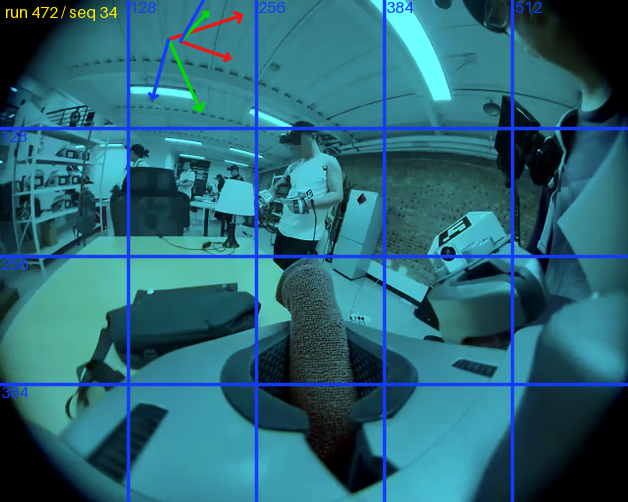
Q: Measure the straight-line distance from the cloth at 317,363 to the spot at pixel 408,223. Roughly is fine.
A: Somewhere around 2.8 m.
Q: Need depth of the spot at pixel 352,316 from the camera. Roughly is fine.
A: That's 1.6 m.
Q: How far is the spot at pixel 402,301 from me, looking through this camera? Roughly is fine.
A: It's roughly 2.1 m from the lens.
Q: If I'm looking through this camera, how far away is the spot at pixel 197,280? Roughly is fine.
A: Looks like 0.4 m.
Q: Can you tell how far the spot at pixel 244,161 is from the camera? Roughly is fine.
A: Somewhere near 4.9 m.
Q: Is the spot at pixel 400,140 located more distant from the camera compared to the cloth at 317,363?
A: yep
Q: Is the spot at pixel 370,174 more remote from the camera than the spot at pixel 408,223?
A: yep
